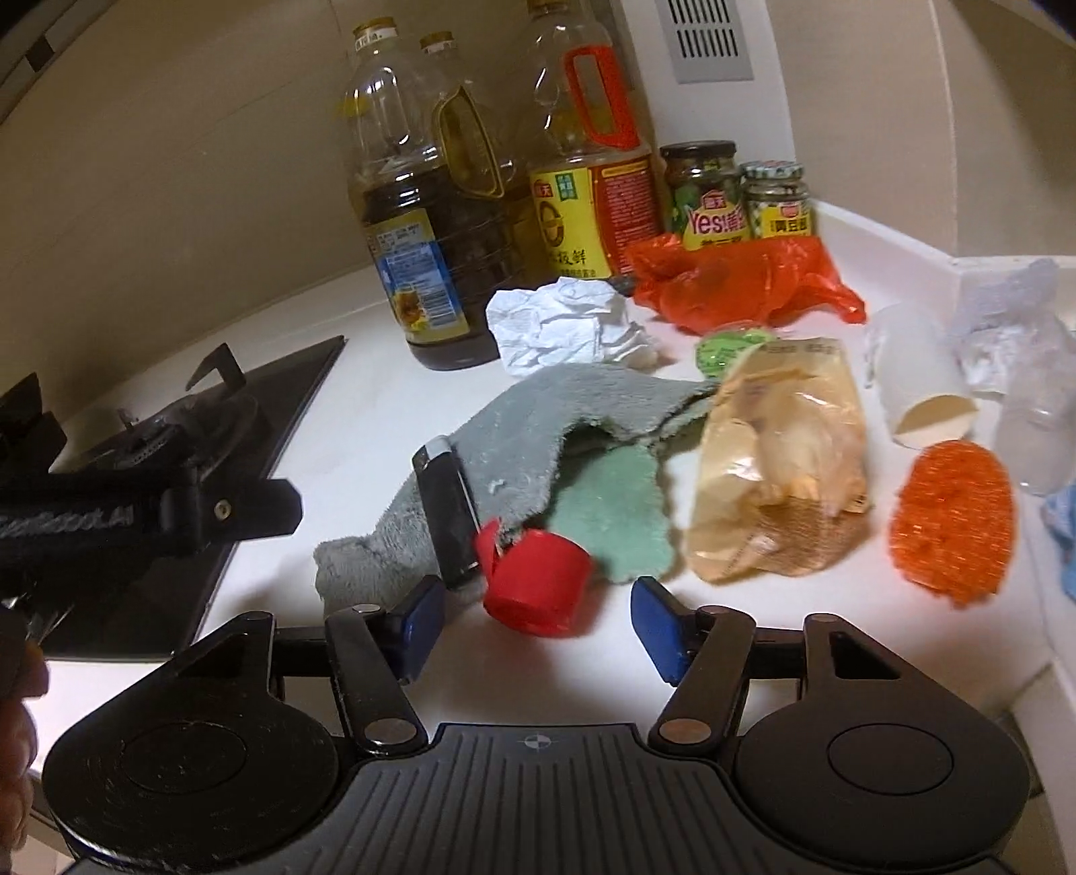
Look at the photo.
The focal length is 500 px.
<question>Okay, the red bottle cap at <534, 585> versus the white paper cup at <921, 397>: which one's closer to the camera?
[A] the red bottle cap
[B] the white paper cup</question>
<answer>[A] the red bottle cap</answer>
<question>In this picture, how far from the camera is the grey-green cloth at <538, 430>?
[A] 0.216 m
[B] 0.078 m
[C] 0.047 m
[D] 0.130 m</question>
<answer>[A] 0.216 m</answer>
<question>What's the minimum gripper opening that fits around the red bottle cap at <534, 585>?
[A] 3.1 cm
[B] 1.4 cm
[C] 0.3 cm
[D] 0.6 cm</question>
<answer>[A] 3.1 cm</answer>
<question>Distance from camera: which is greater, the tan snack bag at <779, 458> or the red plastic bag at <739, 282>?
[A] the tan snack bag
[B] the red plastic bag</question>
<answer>[B] the red plastic bag</answer>
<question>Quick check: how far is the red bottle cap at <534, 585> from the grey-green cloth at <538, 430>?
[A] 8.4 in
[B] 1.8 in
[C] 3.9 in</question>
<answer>[C] 3.9 in</answer>
